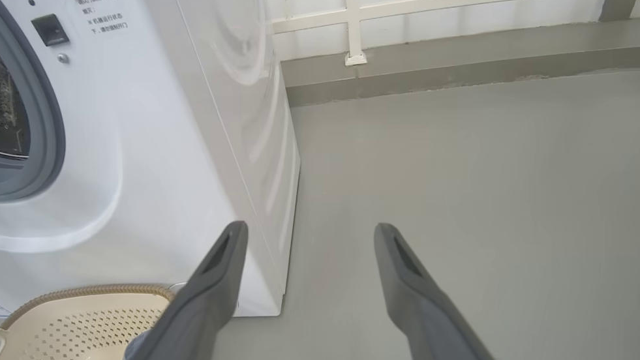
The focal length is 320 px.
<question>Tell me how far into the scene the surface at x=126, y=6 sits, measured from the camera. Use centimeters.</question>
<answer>21.0</answer>
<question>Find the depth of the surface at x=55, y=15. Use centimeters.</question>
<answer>22.6</answer>
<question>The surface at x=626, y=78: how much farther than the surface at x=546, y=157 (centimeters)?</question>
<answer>19.0</answer>
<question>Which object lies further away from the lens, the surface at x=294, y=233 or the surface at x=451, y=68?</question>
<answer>surface at x=451, y=68</answer>
